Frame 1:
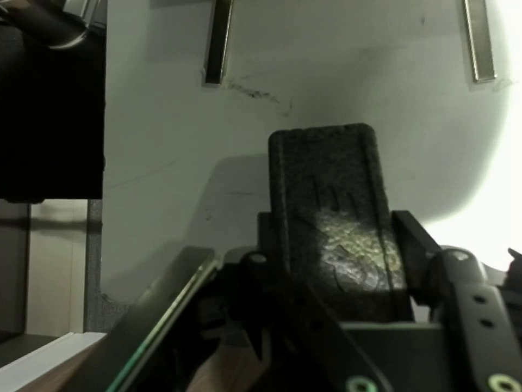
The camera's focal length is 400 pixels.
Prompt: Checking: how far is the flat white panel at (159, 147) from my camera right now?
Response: 24.1 centimetres

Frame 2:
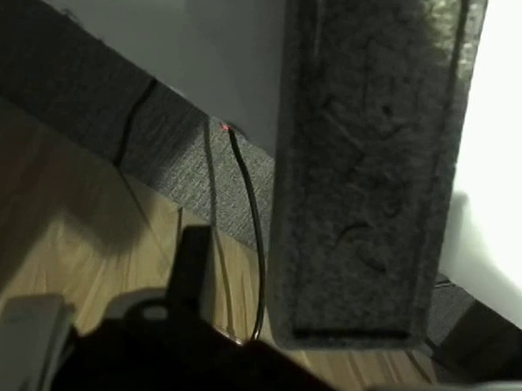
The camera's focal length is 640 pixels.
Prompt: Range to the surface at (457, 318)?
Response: 129.1 centimetres

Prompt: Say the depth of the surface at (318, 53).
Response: 16.4 centimetres

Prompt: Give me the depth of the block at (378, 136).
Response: 17.3 centimetres

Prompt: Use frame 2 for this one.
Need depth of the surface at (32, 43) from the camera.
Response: 108.7 centimetres

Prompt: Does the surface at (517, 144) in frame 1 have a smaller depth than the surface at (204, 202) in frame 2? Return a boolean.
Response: true

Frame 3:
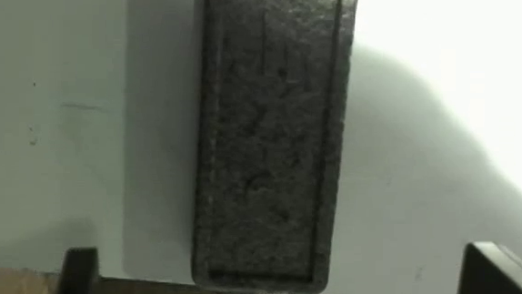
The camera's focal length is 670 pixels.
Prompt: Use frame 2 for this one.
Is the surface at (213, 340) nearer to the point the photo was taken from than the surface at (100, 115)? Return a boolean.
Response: true

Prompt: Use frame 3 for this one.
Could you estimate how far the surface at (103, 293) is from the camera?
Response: 119.2 centimetres

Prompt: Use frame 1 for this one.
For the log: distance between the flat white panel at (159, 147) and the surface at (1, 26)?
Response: 18.9 centimetres

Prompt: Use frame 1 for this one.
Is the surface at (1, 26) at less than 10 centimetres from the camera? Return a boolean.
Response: false

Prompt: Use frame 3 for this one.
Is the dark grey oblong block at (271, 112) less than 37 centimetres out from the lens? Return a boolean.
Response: true

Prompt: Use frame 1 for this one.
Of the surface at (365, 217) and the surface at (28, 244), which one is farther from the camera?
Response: the surface at (28, 244)

